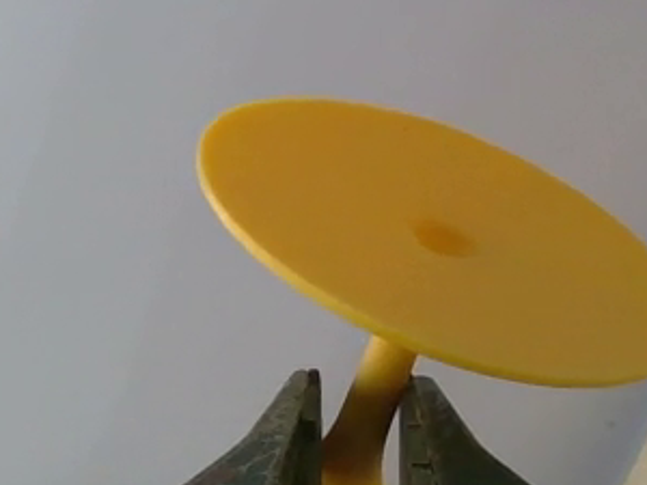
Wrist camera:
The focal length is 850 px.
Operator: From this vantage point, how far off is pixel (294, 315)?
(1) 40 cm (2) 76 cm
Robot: (2)
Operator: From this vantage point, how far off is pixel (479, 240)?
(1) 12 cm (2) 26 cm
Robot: (1)
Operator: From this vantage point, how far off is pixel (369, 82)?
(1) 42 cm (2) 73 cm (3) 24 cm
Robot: (2)
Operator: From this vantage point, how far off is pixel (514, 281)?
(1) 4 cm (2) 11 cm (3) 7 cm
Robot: (2)
